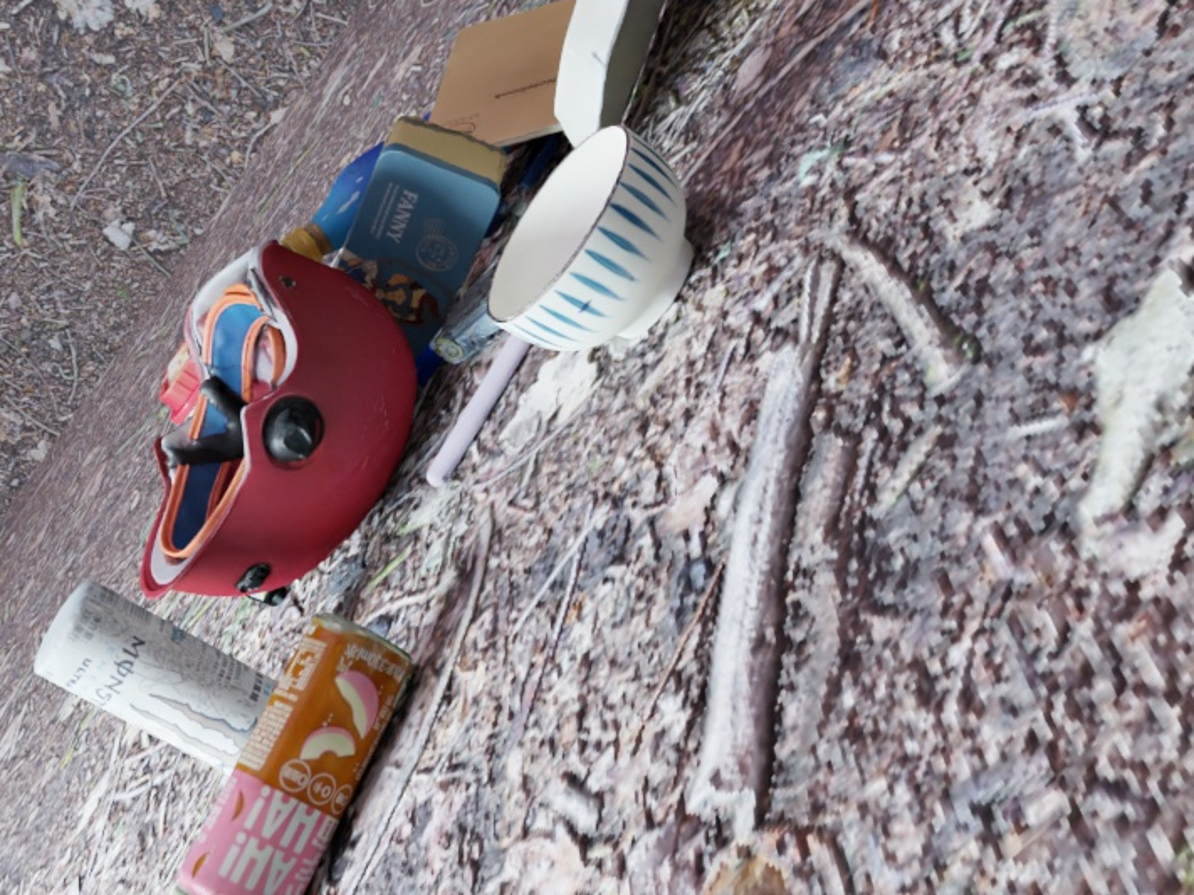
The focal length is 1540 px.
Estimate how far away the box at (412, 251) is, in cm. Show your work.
Edges: (507, 155), (413, 354)
Actual size ≈ 15.0 cm
Size in the image = √((507 − 413)² + (354 − 155)²) = 220 px
Depth = focal length × actual size ÷ size in the image = 1540 × 15.0 ÷ 220 = 105.0 cm
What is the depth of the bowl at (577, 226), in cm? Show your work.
Edges: (661, 157), (533, 346)
Actual size ≈ 11.3 cm
Size in the image = √((661 − 533)² + (346 − 157)²) = 228 px
Depth = focal length × actual size ÷ size in the image = 1540 × 11.3 ÷ 228 = 76.3 cm
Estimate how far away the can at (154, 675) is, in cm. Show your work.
Edges: (51, 621), (252, 729)
Actual size ≈ 12.8 cm
Size in the image = √((252 − 51)² + (729 − 621)²) = 228 px
Depth = focal length × actual size ÷ size in the image = 1540 × 12.8 ÷ 228 = 86.5 cm
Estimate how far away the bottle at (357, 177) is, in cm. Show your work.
Edges: (281, 242), (516, 151)
Actual size ≈ 18.6 cm
Size in the image = √((516 − 281)² + (242 − 151)²) = 252 px
Depth = focal length × actual size ÷ size in the image = 1540 × 18.6 ÷ 252 = 113.7 cm
